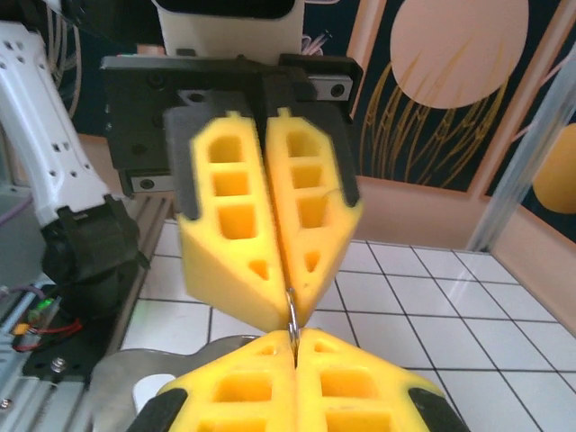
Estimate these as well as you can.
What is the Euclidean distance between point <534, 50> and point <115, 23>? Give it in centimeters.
roughly 74.4 centimeters
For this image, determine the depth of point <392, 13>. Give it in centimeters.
roughly 59.9 centimeters
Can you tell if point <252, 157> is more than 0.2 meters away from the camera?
no
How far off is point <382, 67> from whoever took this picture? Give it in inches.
roughly 25.3 inches
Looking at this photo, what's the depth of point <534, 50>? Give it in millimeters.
roughly 652 millimeters
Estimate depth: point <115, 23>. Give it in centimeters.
roughly 19.6 centimeters
